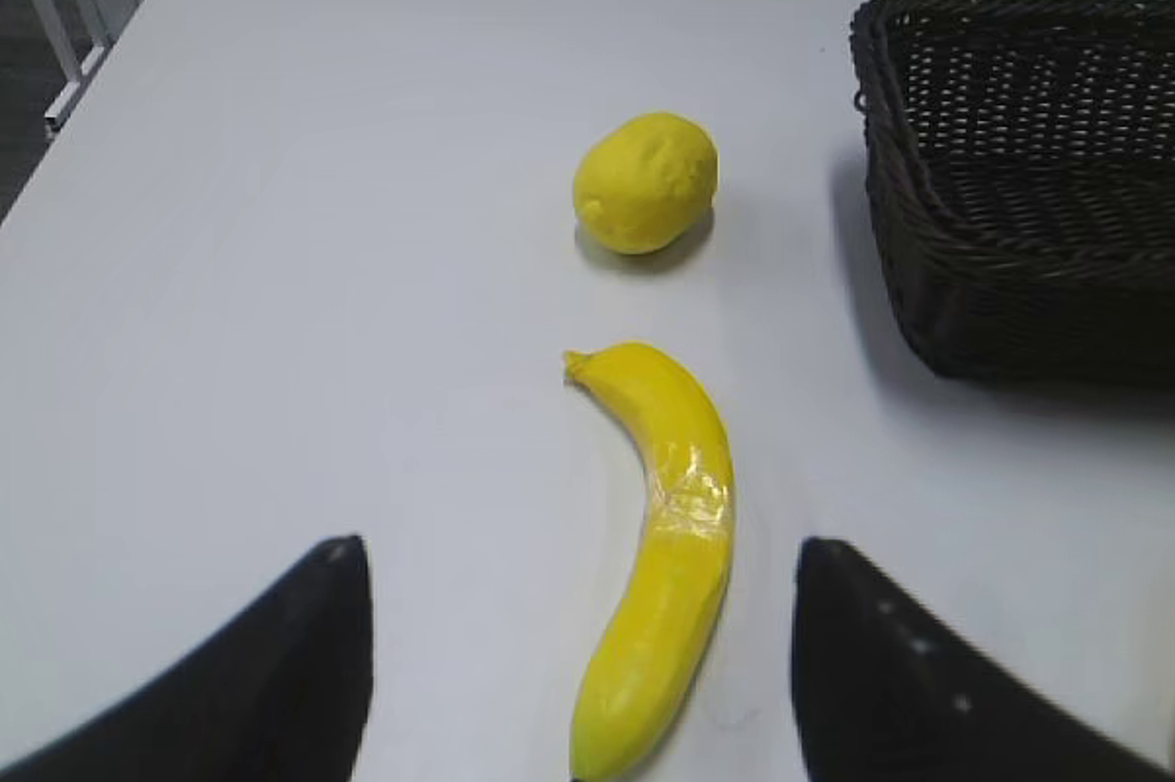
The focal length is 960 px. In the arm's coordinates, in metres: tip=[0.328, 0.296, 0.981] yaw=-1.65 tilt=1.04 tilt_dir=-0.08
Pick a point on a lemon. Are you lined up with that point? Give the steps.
Lemon: pixel (644, 184)
Going straight down, the gripper lands: below the image
Gap right in the image ~ 0.033 m
Gap up in the image ~ 0.284 m
Image right, in the arm's axes = (cos(yaw), sin(yaw)) = (cos(-1.65), sin(-1.65)) = (-0.079, -0.997)
Image up, in the arm's axes = (-sin(yaw), cos(yaw)) = (0.997, -0.079)
Move = gap right * image right + gap up * image up = 0.033 * (-0.079, -0.997) + 0.284 * (0.997, -0.079) = (0.281, -0.055) m
Target = tip + move = (0.328, 0.296) + (0.281, -0.055) = (0.609, 0.241) m
Distance to move = sqrt(0.281**2 + (-0.055)**2) = 0.286 m
Lined up (within 0.02 m)? 0.286 >= 0.02, so no
